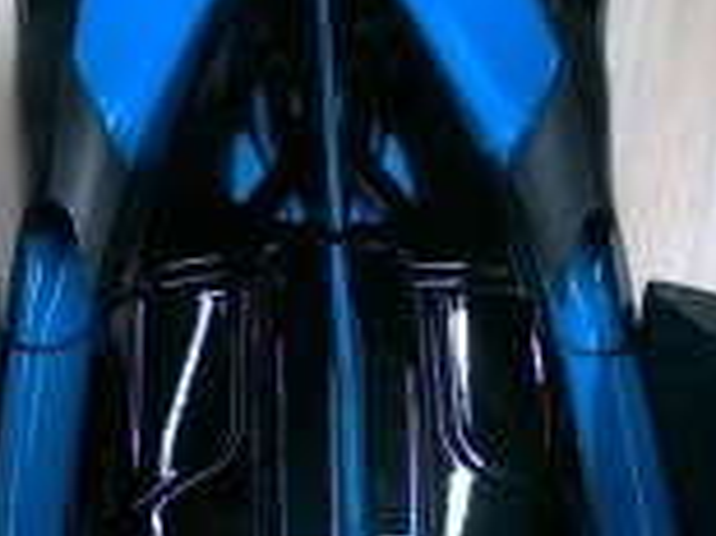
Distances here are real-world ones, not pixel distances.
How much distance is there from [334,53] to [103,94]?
0.88 inches

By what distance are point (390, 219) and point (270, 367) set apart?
0.018 m

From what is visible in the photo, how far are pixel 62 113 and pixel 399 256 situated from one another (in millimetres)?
34

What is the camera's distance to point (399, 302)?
0.086 m

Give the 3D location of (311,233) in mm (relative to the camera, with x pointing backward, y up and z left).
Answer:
(-89, 3, 4)

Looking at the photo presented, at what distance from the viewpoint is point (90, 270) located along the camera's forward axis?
87mm

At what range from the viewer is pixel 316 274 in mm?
86

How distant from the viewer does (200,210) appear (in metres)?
0.090

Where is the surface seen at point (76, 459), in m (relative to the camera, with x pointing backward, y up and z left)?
(-0.081, -0.016, 0.024)

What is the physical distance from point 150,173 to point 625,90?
8.7 centimetres

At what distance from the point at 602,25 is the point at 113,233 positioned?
54mm

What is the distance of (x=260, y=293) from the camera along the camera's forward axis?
3.33 inches

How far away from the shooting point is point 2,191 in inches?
5.01

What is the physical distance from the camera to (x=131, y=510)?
0.261 ft

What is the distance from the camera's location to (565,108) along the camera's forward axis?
3.86 inches

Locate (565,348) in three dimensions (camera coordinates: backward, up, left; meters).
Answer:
(-0.089, -0.007, -0.017)

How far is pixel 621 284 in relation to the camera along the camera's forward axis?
94mm
